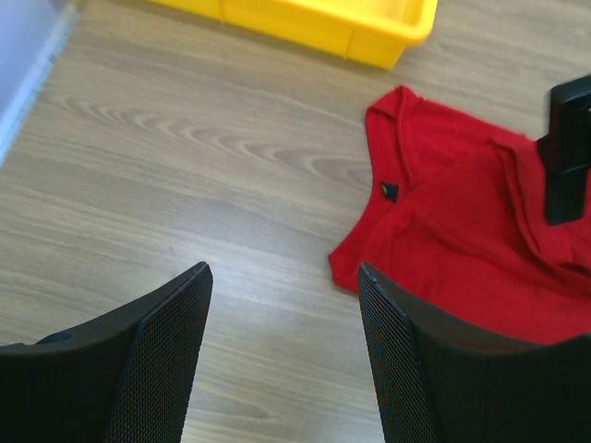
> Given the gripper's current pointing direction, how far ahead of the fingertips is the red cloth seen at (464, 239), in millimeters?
105
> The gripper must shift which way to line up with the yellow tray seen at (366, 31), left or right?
right
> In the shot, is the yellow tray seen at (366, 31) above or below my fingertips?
above
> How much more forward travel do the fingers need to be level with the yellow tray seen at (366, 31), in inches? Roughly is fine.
10
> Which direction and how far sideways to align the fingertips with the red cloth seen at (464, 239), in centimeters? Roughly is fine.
right: 15
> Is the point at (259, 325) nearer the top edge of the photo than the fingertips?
no
